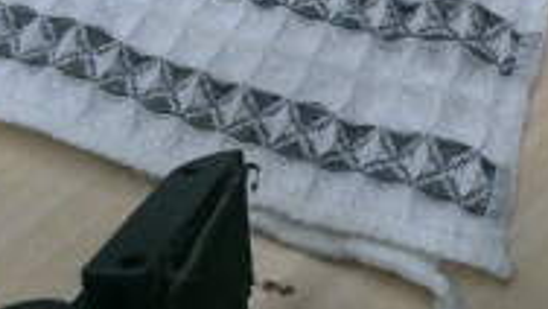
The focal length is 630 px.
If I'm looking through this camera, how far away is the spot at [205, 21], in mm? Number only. 151
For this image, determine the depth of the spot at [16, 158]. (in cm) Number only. 14.3
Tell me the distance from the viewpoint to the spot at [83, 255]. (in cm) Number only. 13.1
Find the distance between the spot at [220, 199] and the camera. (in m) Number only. 0.085
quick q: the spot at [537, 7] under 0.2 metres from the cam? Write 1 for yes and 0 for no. 1
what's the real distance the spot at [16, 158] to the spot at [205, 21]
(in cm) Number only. 4.9
